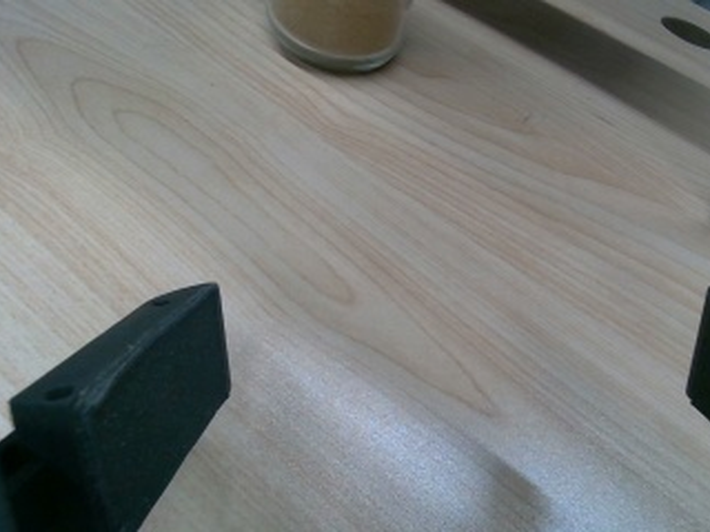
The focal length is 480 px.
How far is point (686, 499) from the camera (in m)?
0.10
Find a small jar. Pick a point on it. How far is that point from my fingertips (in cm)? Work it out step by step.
Where the fingertips would meet: pixel (452, 294), depth ≈ 11.2 cm
Small jar: pixel (340, 27), depth ≈ 14.9 cm
Ahead = object depth − fingertip depth = 14.9 − 11.2 = 3.7 cm
Right of the fingertips ≈ -3.2 cm
Down from the fingertips ≈ -8.0 cm
Distance = √(ahead² + right² + down²) = √(3.7² + (-3.2)² + (-8.0)²) = 9.4 cm
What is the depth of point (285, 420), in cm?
8.7
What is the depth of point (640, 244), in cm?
14.5
